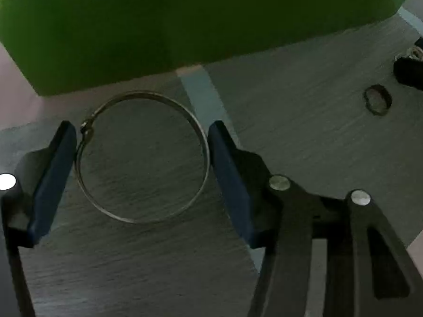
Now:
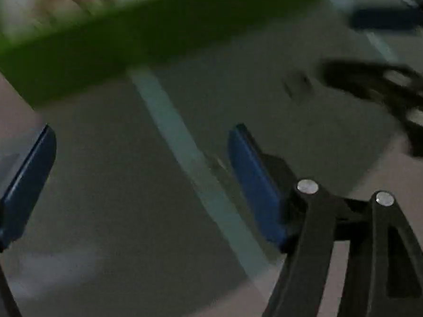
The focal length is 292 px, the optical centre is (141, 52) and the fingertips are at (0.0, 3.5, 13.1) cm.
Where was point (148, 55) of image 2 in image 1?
[195, 46]
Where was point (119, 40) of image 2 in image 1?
[160, 15]
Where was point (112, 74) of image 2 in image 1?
[149, 66]
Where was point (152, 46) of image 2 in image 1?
[201, 33]
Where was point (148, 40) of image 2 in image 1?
[196, 24]
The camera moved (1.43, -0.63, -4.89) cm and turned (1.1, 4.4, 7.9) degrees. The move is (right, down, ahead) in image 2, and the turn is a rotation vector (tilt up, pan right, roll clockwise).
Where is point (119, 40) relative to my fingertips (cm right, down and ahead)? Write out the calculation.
In image 1: (160, 15)
Lens distortion: small
Without the rotation = (160, 15) rotated by (-1.1, -4.4, -7.9) degrees = (133, 20)
Shift in y = 20 - 40 = -20 px
Pixels from centre = 20 - 52 = -32 px
Depth = (focal length * move down - pixels from centre * move ahead) / shift = (292 * (-0.63) - (-32) * (-4.89)) / (-20) = (-183.96 - 156.48) / (-20) = -340.44 / (-20) = 17.0 cm
Right of the camera = (x - centre x) * depth / focal length = (119 - 141) * 17.0 / 292 = -1.3 cm
Down from the camera = (y - centre y) * depth / focal length = (40 - 52) * 17.0 / 292 = -0.7 cm
Offset = (right, down, depth) - fingertips = (-1.3, -0.7, 17.0) - (0.0, 3.5, 13.1) = (-1.3, -4.2, 3.9) cm
Would closing now pinch that exact spot? no
